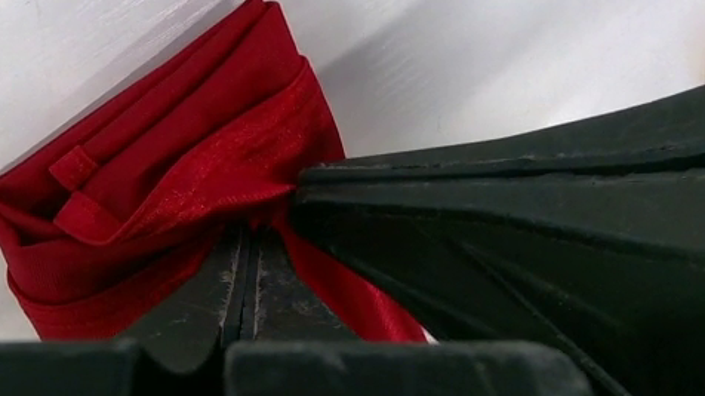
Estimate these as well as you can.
Input: hmm, the red napkin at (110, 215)... left of my hand or right?
Output: Left.
